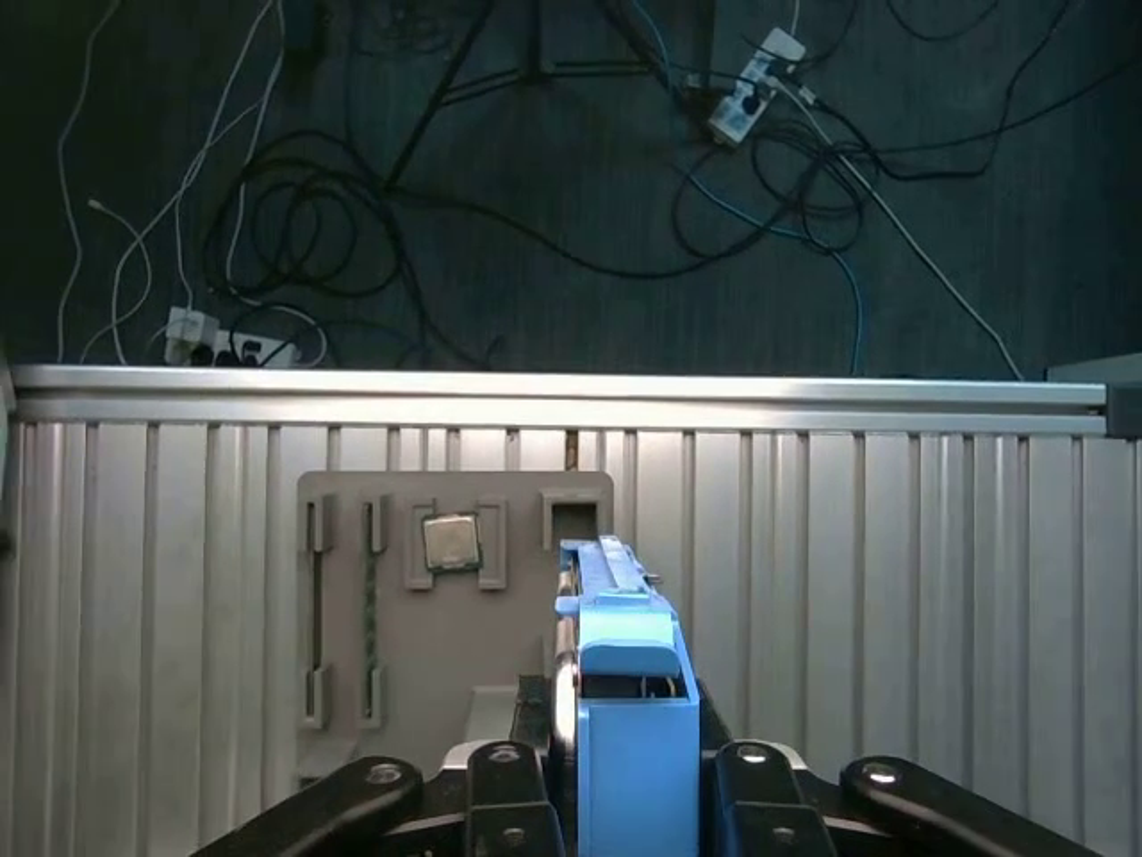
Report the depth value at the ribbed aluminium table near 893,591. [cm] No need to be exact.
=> 49 cm from the camera.
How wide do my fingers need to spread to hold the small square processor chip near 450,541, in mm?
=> About 33 mm, judging by the image.
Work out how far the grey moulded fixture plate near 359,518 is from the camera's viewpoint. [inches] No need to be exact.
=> 18 in.
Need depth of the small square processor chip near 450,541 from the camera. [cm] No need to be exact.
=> Looks like 46 cm.
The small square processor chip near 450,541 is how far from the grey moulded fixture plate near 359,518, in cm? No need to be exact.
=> About 6 cm, straight-line.
